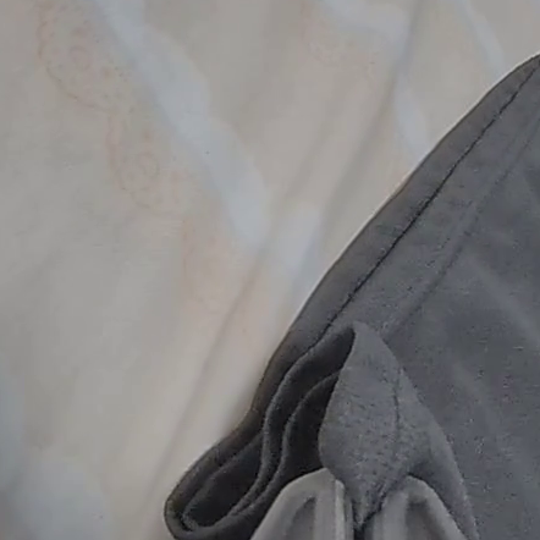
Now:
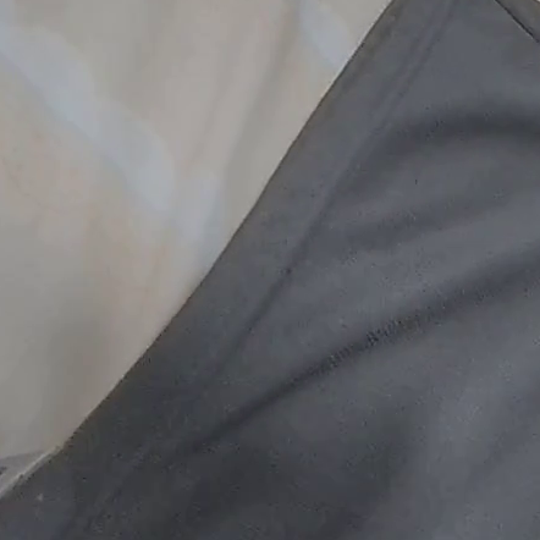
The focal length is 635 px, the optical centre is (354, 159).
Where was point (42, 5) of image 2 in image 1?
[171, 13]
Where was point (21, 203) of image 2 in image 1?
[119, 195]
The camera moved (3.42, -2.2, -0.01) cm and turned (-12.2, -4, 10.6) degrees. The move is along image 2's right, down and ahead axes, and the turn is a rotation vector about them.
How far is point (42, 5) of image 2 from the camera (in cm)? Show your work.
In image 1: (171, 13)
Lens distortion: too large to triangulate
Estimated depth ~ 14.9 cm
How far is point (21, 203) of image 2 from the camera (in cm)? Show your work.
In image 1: (119, 195)
Lens distortion: too large to triangulate
Estimated depth ~ 13.4 cm
